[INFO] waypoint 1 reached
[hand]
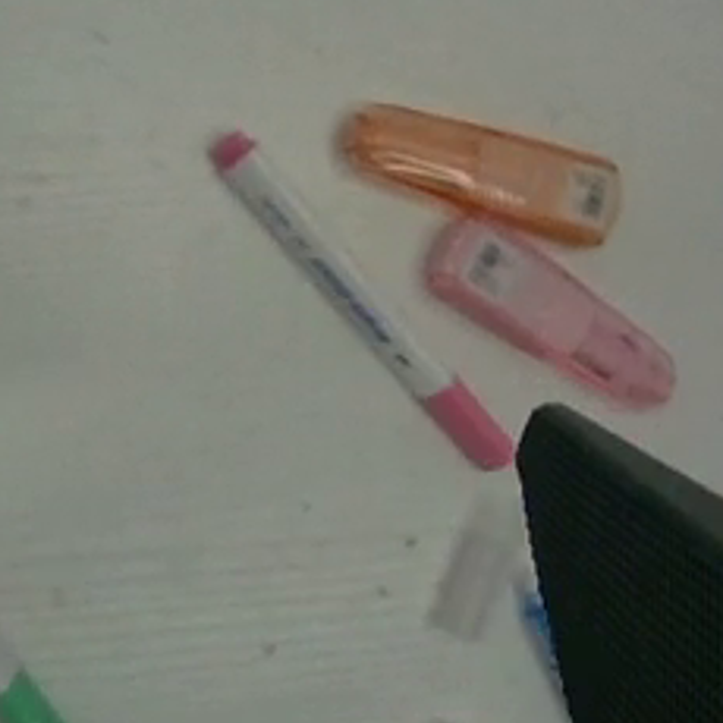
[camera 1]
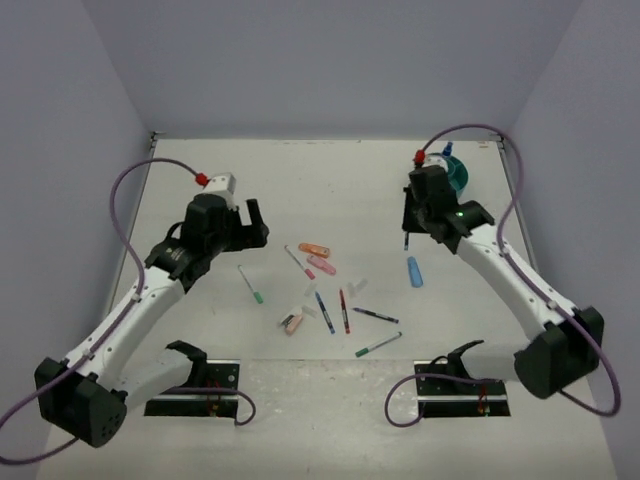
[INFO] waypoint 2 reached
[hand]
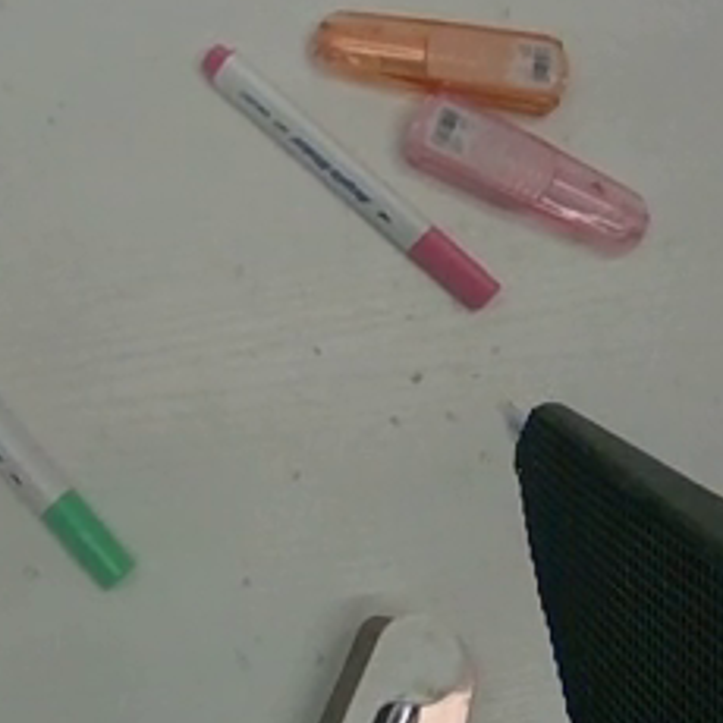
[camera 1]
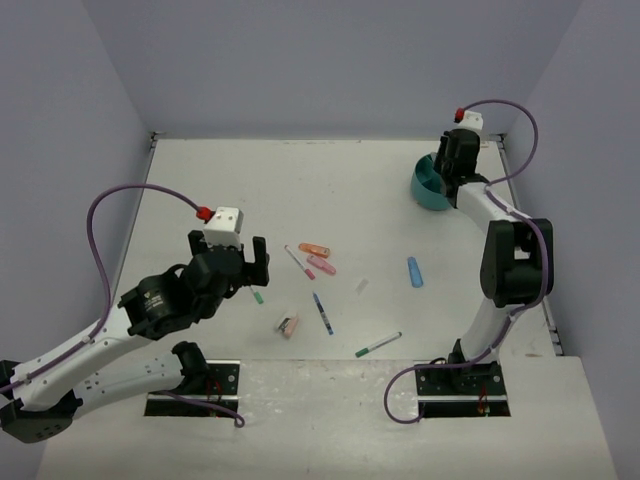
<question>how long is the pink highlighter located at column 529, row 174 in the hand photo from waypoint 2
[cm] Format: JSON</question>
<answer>{"value_cm": 8.6}</answer>
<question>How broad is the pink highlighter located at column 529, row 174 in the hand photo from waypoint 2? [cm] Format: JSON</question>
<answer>{"value_cm": 2.6}</answer>
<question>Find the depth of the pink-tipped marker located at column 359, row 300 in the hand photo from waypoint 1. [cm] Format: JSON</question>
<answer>{"value_cm": 34.0}</answer>
